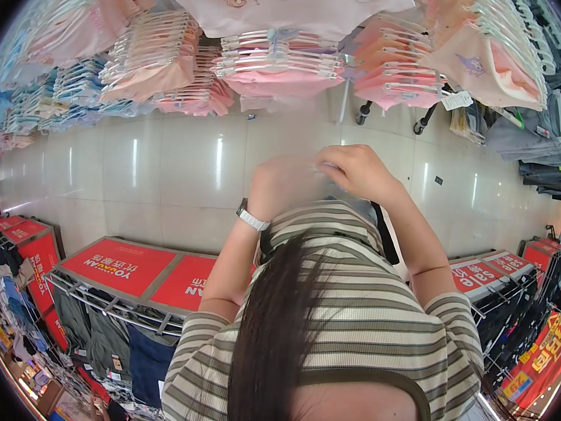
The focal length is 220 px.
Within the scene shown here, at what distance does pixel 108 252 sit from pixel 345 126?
1811mm

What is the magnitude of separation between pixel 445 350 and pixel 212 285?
14.87 inches

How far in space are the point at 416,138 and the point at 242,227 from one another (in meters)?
1.62

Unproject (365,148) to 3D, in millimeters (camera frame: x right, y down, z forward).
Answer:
(120, -89, 283)

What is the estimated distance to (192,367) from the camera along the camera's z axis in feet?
0.54

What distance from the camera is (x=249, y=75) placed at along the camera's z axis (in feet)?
1.40

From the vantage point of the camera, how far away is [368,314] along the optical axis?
0.19m

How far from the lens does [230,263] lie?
0.36 meters

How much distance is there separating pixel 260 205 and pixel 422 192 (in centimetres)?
165.9

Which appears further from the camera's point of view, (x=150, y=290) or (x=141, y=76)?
(x=150, y=290)

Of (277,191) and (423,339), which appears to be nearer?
(423,339)

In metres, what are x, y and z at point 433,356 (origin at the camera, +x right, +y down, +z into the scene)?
(0.149, 0.148, 0.137)

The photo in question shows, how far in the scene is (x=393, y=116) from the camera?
129.9 cm

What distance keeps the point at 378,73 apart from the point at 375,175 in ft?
1.30

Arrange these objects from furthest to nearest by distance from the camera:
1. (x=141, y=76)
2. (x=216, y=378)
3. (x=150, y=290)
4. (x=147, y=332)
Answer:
(x=150, y=290), (x=147, y=332), (x=141, y=76), (x=216, y=378)

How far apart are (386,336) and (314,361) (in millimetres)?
76

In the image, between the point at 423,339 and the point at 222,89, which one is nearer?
the point at 423,339

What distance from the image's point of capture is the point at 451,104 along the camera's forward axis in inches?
12.78

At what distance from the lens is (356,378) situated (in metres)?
0.14

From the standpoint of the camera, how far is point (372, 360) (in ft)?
0.50

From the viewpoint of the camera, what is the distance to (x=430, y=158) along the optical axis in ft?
4.63

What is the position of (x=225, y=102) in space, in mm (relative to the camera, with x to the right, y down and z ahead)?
(-249, -472, 849)

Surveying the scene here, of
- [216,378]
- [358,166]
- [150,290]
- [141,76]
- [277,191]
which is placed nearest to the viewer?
[216,378]
